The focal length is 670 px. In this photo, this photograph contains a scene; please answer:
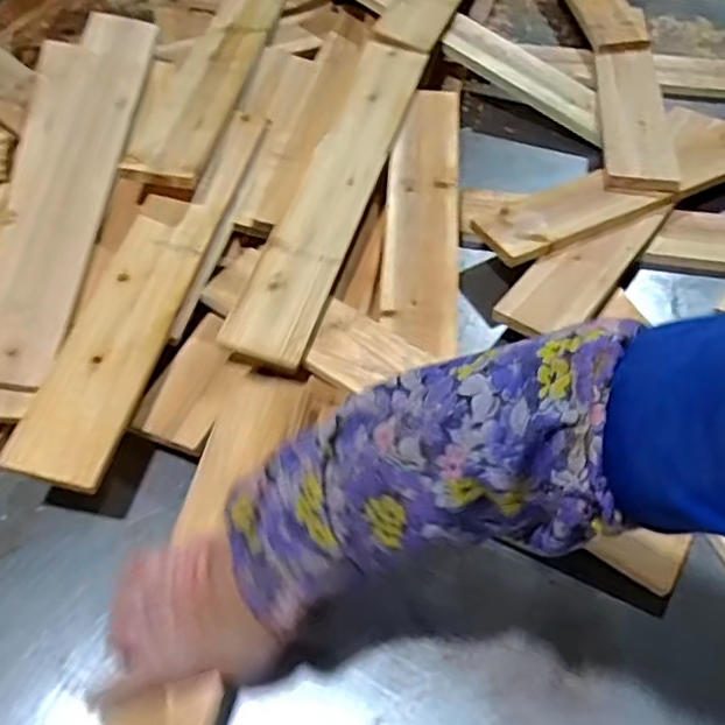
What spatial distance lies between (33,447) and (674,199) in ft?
2.298

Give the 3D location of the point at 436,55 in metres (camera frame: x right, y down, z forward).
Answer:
(0.100, -0.417, 0.911)

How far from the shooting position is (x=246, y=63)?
848 millimetres

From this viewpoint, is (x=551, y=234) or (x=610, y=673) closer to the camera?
(x=610, y=673)

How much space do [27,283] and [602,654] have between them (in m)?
0.599

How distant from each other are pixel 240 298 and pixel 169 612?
29.8 centimetres

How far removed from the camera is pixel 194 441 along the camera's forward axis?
0.589 metres

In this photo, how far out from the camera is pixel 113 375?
1.935 feet

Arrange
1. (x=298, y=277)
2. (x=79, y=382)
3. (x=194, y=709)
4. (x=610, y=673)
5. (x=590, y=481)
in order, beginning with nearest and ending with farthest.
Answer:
1. (x=590, y=481)
2. (x=194, y=709)
3. (x=610, y=673)
4. (x=79, y=382)
5. (x=298, y=277)

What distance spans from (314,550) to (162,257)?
1.251ft

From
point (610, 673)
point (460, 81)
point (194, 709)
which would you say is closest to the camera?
point (194, 709)

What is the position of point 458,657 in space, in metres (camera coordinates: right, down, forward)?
(0.073, 0.226, 0.513)

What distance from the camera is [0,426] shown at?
0.612 m

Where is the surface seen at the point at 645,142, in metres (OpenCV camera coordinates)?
(0.331, -0.258, 0.787)

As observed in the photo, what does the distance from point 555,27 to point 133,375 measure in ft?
2.764

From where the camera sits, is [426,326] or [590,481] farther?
[426,326]

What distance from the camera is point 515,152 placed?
2.937 ft

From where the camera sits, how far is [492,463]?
1.034 ft

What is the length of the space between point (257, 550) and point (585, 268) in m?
0.459

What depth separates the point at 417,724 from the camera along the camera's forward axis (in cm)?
48.6

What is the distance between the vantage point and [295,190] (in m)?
0.729

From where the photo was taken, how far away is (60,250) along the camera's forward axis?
65.4cm

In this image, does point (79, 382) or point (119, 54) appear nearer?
point (79, 382)
